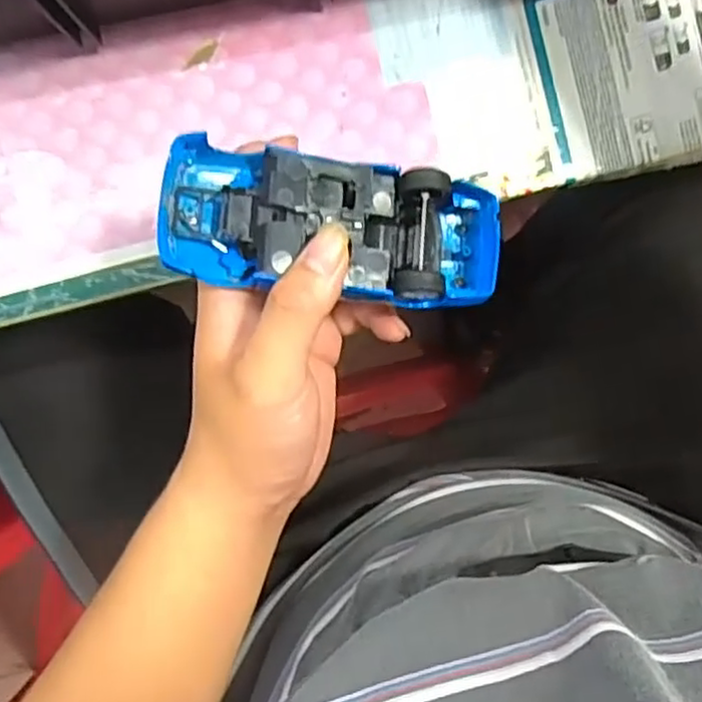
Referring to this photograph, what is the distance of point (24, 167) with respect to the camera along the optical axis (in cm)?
37.6

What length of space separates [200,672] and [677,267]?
414mm

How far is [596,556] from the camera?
33.5cm

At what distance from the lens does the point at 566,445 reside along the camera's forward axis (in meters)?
0.46

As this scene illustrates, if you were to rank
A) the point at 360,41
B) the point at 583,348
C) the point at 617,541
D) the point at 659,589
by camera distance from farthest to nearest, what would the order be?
the point at 583,348 → the point at 360,41 → the point at 617,541 → the point at 659,589

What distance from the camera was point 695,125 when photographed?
384 millimetres

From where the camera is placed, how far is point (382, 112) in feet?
1.25

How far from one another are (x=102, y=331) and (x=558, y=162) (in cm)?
30.0

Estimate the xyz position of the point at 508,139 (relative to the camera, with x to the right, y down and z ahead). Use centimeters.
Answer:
(8.6, -11.5, 38.3)

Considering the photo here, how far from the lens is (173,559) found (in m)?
0.28

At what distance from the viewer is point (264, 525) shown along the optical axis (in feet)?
0.97

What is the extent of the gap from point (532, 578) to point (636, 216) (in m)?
0.33

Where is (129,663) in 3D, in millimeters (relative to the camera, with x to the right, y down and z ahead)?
(-87, 122, 276)

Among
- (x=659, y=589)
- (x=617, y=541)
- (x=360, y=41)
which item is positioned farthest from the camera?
(x=360, y=41)

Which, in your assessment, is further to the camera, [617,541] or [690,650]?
[617,541]

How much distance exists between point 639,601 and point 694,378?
26.4 centimetres

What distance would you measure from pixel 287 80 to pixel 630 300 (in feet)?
0.97

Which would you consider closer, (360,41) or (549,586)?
(549,586)

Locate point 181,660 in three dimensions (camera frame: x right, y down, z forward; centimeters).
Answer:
(-6.9, 12.6, 28.6)

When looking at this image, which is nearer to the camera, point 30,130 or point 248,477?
point 248,477

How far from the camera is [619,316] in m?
0.51

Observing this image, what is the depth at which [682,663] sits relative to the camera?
0.25 m

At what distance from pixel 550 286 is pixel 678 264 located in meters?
0.09
